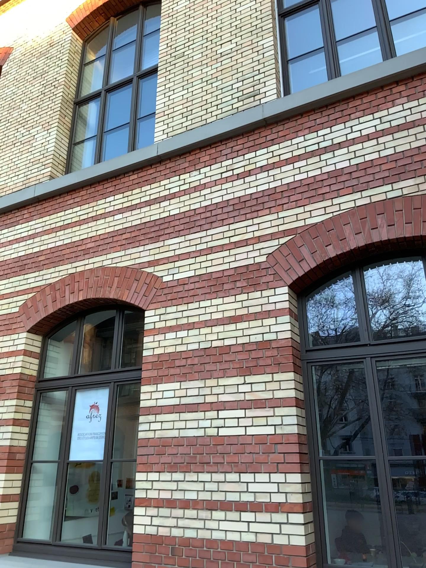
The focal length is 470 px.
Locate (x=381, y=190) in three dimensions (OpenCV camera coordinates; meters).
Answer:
(1.48, -0.76, 4.11)

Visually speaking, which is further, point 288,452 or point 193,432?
point 193,432

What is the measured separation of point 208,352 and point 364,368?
1.38 m

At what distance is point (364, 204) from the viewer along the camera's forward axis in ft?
13.6

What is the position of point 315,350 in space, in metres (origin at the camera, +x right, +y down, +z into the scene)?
(0.91, 0.64, 4.16)

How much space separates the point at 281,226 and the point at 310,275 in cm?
55

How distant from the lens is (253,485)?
12.3 ft

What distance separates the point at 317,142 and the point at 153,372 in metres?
2.77

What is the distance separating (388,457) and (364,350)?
0.84 metres

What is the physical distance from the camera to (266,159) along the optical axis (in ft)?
15.7

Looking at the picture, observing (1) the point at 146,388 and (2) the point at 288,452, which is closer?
(2) the point at 288,452

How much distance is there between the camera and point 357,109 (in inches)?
177

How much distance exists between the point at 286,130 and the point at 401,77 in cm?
115

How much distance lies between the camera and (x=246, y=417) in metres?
3.99

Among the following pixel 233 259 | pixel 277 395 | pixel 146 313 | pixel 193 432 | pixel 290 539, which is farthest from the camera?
pixel 146 313

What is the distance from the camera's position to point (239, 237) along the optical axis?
4637 millimetres

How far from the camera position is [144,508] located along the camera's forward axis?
4.15 meters

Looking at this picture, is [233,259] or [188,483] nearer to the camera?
[188,483]

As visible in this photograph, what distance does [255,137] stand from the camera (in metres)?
4.97

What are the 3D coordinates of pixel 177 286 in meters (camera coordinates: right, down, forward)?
(-0.35, 0.08, 4.80)

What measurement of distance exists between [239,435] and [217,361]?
67cm

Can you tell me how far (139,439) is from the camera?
441 centimetres

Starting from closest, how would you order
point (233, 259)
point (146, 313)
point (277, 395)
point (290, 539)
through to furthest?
point (290, 539) < point (277, 395) < point (233, 259) < point (146, 313)
